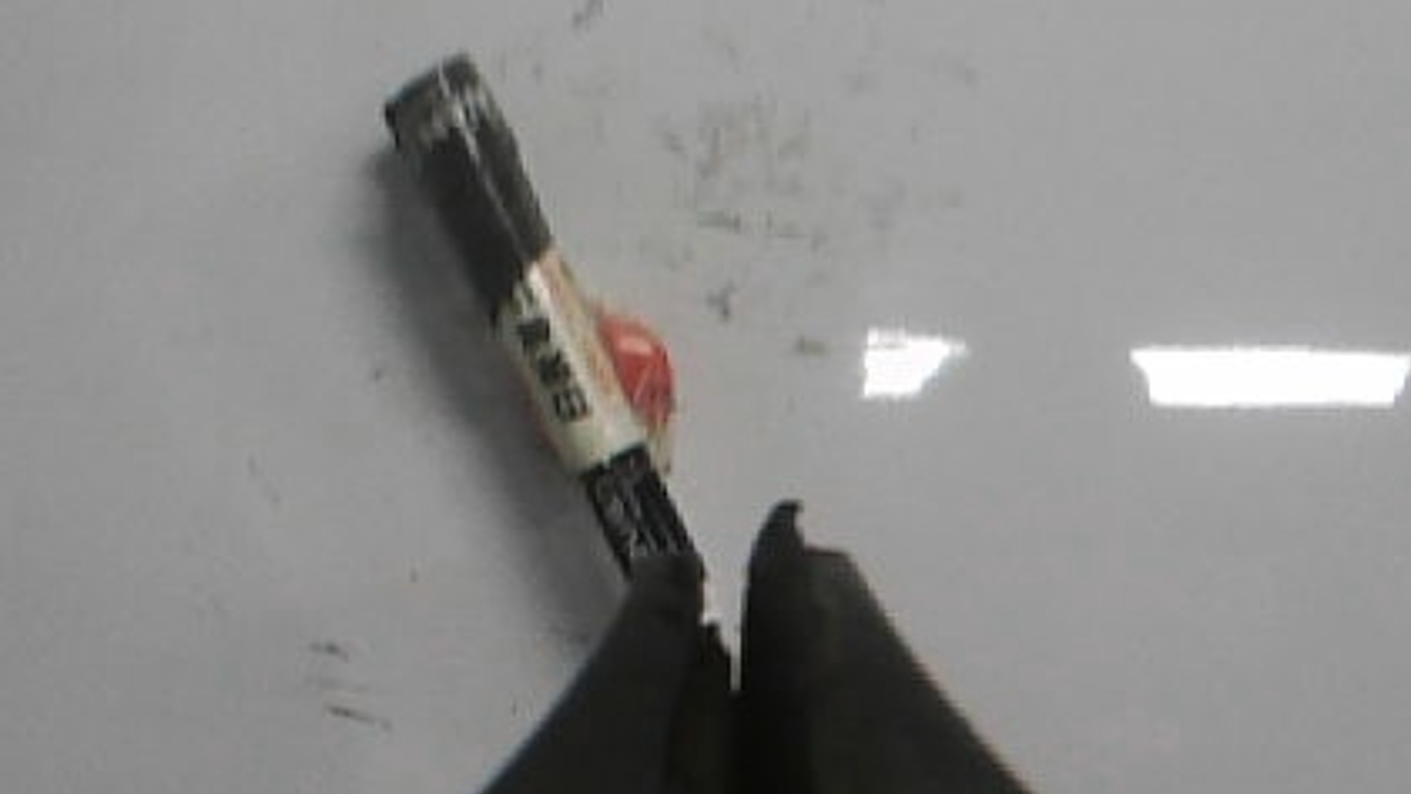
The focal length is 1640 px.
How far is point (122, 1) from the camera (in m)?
0.337
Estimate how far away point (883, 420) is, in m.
0.333
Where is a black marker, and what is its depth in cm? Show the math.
Position in the image: (450, 125)
Endpoints: (501, 341), (581, 299)
Size in the image = √((581 − 501)² + (341 − 299)²) = 90 px
True size ≈ 1.7 cm
Depth = focal length × true size ÷ size in the image = 1640 × 1.7 ÷ 90 = 31.0 cm
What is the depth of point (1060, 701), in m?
0.329
